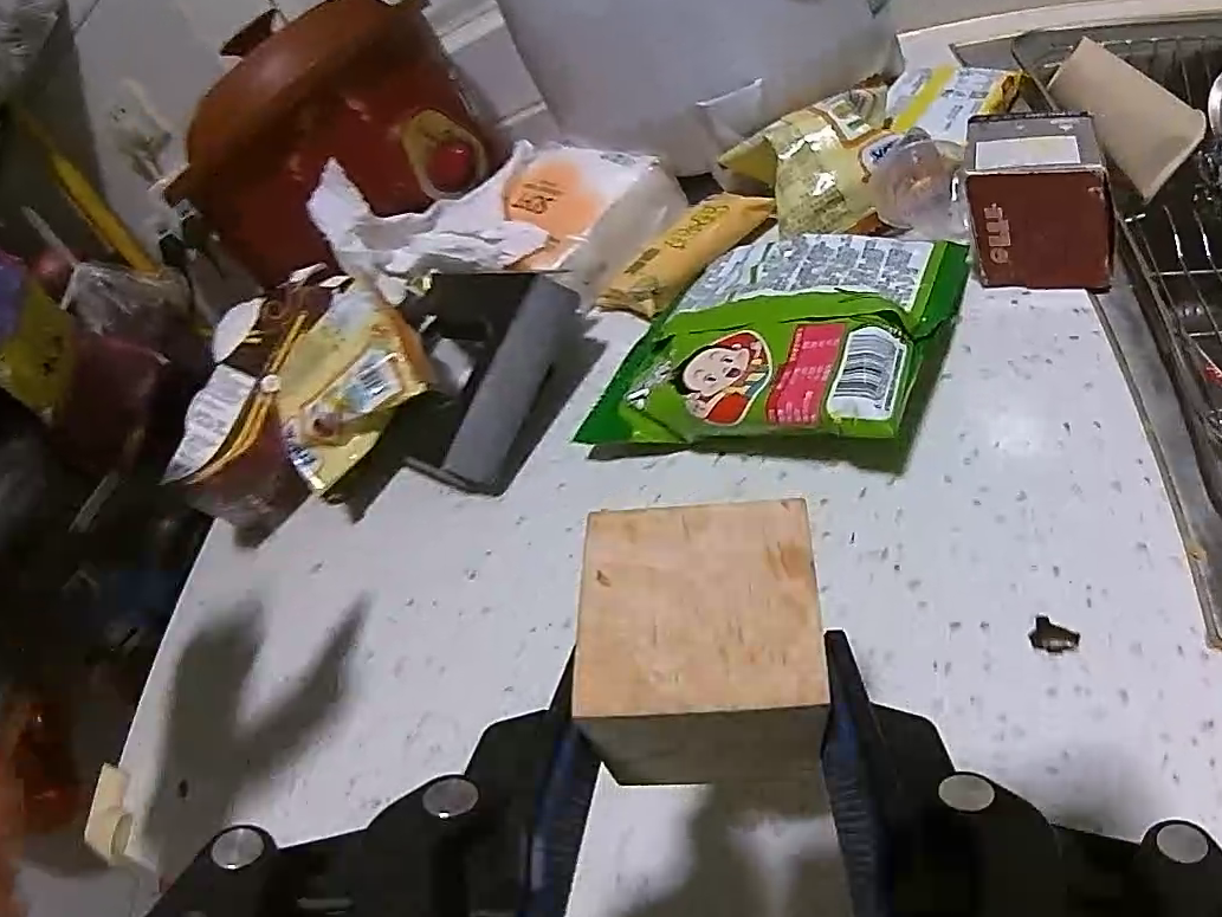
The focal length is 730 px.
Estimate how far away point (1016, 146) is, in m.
0.222
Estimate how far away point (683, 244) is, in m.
0.331
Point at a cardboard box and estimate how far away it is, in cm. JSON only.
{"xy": [1036, 193], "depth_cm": 21.5}
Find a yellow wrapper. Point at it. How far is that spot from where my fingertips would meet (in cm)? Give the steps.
Where the fingertips would meet: pixel (716, 682), depth ≈ 12.9 cm
Yellow wrapper: pixel (715, 225), depth ≈ 32.7 cm
Ahead = object depth - fingertip depth = 32.7 - 12.9 = 19.8 cm
Right of the fingertips ≈ 0.1 cm
Down from the fingertips ≈ -15.6 cm
Straight-line distance = √(ahead² + right² + down²) = √(19.8² + 0.1² + (-15.6)²) = 25.2 cm
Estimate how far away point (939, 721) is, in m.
0.170
